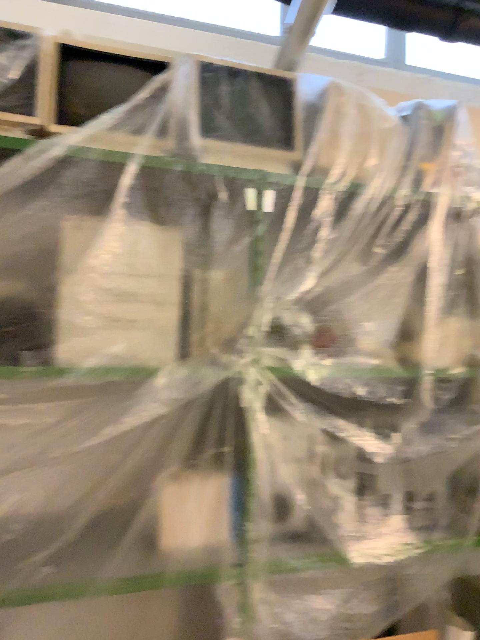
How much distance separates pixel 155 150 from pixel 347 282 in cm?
79

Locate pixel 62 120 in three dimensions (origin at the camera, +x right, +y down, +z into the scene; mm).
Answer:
(-548, -599, 1656)

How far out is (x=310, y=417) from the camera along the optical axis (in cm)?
181

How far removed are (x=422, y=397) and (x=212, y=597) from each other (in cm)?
95

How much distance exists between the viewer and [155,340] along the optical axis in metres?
1.72

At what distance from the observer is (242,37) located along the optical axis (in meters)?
2.47

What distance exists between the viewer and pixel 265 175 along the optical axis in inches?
70.4

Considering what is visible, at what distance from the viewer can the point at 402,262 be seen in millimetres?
1902

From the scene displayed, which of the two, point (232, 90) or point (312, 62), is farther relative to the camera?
point (312, 62)

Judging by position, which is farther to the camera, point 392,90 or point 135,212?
point 392,90

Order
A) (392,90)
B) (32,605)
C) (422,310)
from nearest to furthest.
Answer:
(32,605) < (422,310) < (392,90)

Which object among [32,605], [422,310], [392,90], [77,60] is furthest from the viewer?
[392,90]

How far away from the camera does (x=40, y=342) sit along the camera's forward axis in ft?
5.25

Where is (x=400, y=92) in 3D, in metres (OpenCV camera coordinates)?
(0.76, -1.04, 2.51)

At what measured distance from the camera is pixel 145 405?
5.30ft

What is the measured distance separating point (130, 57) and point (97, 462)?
139 centimetres

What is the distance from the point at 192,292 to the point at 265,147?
60 centimetres

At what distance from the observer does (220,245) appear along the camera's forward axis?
173 cm

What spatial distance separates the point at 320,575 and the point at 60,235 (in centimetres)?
140

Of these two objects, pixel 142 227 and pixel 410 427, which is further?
pixel 410 427

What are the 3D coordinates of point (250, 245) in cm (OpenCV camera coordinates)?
(4, -22, 175)

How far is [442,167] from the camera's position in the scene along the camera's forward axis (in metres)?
1.97

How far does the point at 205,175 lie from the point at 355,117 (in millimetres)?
715
